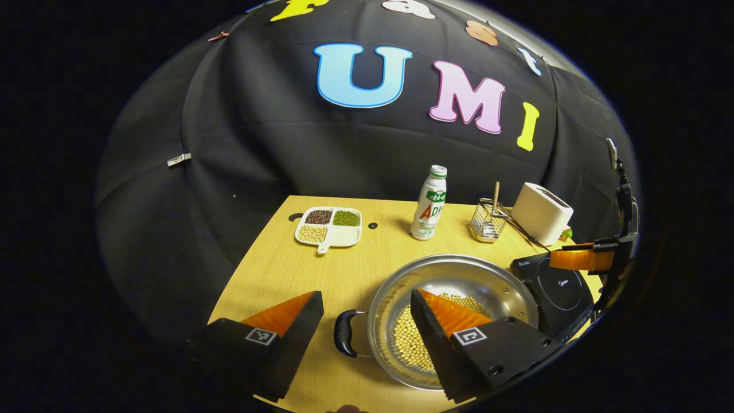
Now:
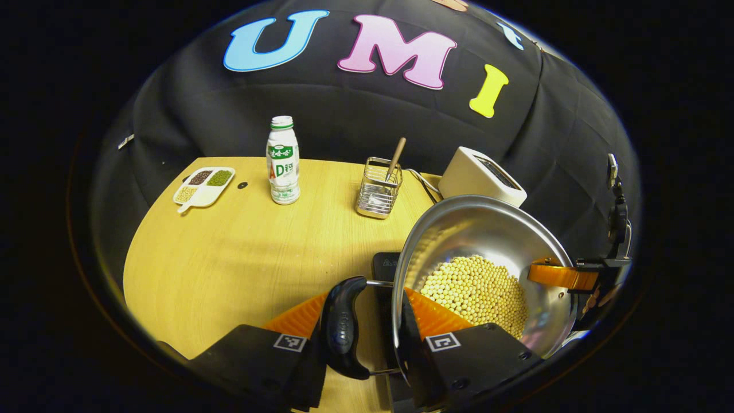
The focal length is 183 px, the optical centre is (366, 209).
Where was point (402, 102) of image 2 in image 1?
[475, 148]
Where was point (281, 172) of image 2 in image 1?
[434, 213]
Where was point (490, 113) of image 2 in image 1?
[530, 147]
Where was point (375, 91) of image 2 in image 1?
[456, 139]
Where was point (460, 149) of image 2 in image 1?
[525, 184]
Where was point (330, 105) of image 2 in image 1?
[425, 152]
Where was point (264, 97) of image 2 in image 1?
[365, 138]
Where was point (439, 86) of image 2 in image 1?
[498, 130]
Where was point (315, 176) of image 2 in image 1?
hidden
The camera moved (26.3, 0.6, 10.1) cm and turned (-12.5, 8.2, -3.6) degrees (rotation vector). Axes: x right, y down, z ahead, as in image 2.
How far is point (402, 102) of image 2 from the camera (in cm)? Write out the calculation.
In image 1: (475, 148)
Lens distortion: too large to triangulate
Estimated depth ≈ 50.7 cm
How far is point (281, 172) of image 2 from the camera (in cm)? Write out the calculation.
In image 1: (434, 213)
Lens distortion: too large to triangulate
Estimated depth ≈ 32.0 cm
